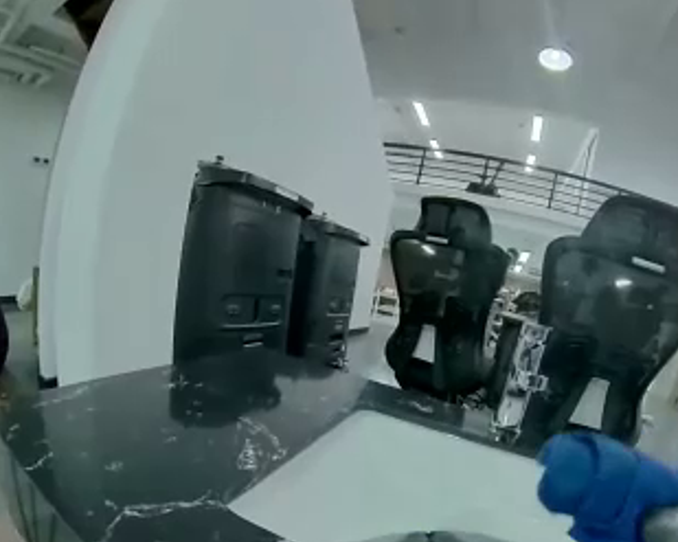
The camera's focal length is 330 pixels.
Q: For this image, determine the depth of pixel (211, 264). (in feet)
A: 3.9
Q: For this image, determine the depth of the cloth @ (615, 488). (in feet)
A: 0.3
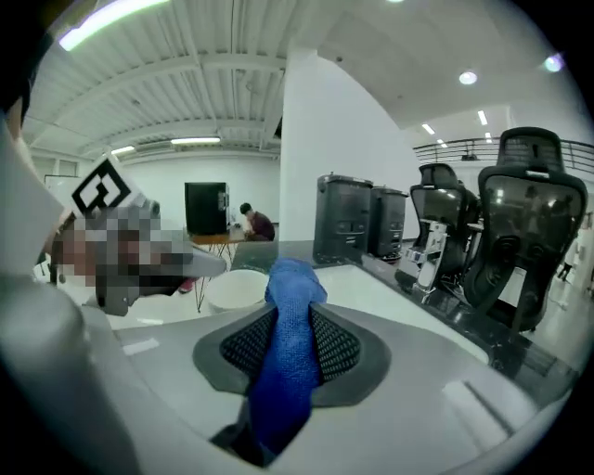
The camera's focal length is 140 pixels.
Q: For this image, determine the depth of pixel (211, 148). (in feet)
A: 10.4
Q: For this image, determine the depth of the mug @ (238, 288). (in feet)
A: 0.5
